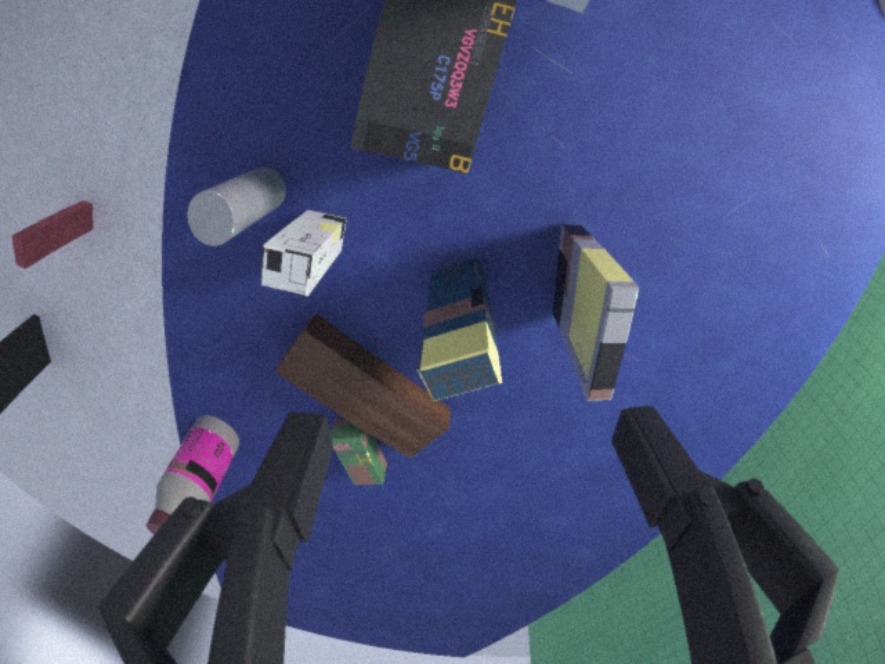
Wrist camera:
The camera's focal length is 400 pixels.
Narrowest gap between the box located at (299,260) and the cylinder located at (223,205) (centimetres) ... 1.6
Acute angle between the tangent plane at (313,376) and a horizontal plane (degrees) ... 0
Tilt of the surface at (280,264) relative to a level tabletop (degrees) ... 0
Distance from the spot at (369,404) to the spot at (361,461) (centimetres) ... 5.8
